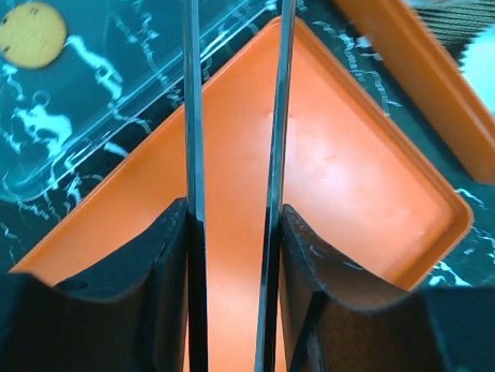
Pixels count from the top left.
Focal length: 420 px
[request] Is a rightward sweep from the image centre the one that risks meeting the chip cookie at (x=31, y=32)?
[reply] no
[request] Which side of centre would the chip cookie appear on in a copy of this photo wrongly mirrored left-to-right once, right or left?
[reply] right
